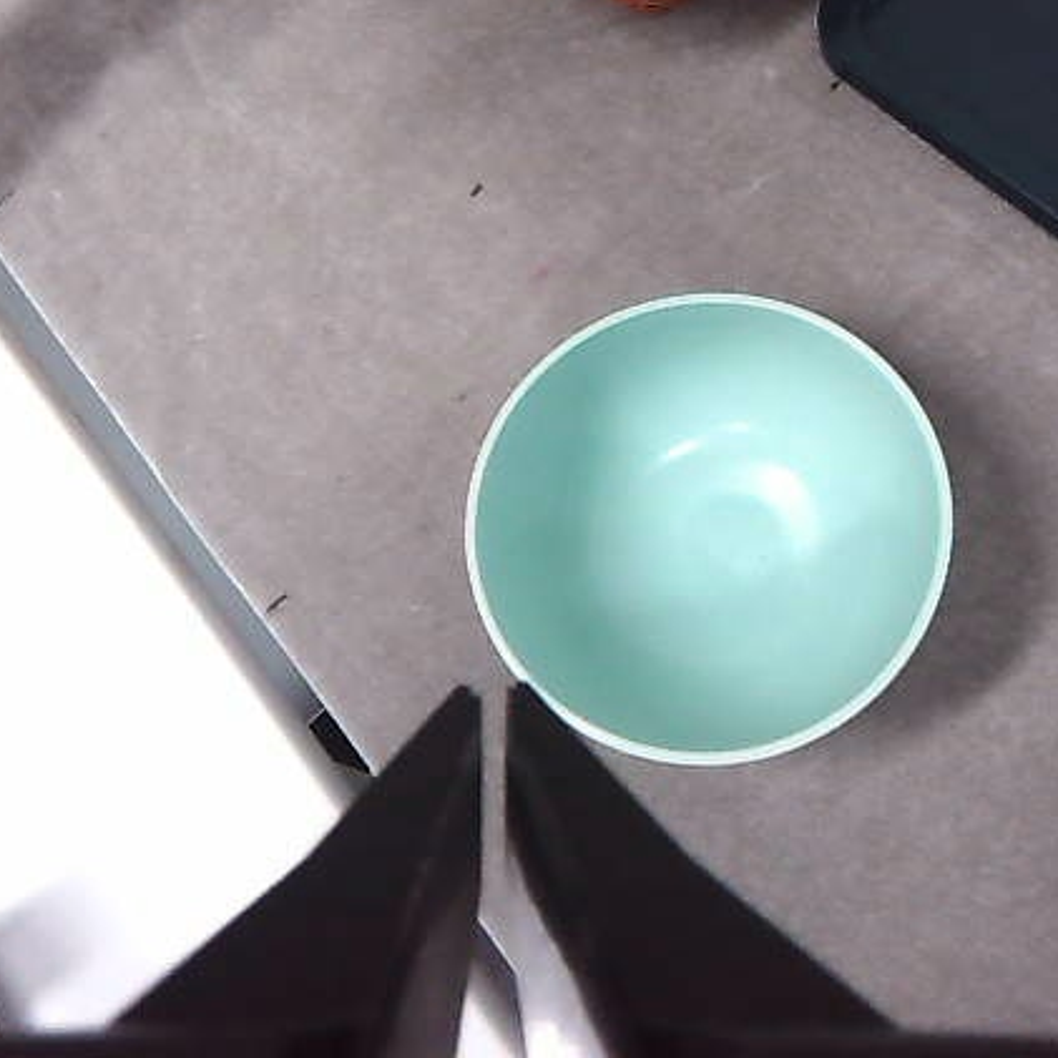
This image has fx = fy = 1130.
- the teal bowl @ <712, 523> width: 116 millimetres
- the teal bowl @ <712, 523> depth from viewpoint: 328 millimetres
